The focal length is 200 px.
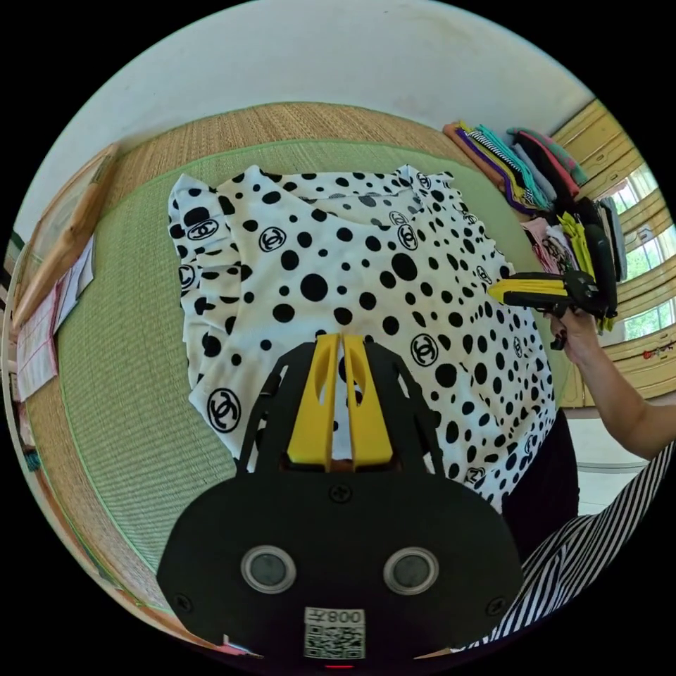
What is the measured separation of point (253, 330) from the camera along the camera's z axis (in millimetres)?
191

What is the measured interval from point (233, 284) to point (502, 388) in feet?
1.402

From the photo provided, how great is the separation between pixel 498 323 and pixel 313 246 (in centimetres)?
33.8

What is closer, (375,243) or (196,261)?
(196,261)

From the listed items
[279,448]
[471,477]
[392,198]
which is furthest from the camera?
[392,198]

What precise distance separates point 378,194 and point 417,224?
8.5cm

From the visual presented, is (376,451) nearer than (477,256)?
Yes

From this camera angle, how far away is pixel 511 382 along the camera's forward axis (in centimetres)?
27.9

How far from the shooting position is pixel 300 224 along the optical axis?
0.728ft

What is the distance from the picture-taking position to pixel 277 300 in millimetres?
203

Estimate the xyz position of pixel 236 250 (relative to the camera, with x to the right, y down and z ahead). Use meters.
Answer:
(-0.122, -0.111, 0.197)

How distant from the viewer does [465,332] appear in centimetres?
26.2

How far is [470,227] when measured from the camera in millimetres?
317

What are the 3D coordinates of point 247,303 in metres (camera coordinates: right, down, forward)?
(-0.098, -0.044, 0.192)

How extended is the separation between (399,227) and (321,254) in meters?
0.130

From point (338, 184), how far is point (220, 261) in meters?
0.219

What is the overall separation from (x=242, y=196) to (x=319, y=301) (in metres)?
0.193

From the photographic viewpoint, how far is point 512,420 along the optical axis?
264 mm

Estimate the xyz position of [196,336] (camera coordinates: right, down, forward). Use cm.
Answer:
(-15.1, -1.0, 17.4)

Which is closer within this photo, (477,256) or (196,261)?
(196,261)

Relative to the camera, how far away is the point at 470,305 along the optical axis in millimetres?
274

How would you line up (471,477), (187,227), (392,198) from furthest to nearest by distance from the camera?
(392,198) > (471,477) > (187,227)

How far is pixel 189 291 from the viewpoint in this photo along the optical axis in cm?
17.7
